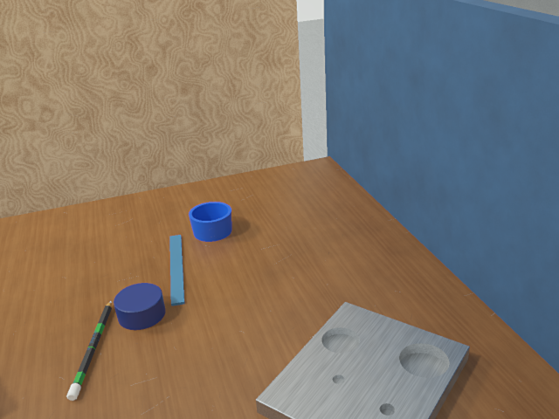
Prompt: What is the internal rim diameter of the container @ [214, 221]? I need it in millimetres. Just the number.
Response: 47

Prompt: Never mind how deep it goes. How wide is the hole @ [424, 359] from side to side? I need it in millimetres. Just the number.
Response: 42

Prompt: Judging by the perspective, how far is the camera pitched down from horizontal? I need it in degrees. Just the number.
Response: 29

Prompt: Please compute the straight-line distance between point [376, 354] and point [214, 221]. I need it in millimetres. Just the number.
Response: 284

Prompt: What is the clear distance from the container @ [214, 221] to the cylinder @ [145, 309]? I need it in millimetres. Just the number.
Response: 123

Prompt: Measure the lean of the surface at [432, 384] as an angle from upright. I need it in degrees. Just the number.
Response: 90

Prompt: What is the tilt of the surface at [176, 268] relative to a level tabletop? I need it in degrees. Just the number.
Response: 0

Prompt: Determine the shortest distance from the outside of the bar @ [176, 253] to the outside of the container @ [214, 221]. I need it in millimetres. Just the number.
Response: 16

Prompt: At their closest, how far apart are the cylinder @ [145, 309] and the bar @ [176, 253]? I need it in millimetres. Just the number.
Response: 7

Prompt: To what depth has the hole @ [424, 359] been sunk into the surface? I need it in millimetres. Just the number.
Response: 11

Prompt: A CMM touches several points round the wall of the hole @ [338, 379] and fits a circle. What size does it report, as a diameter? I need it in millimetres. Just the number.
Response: 11

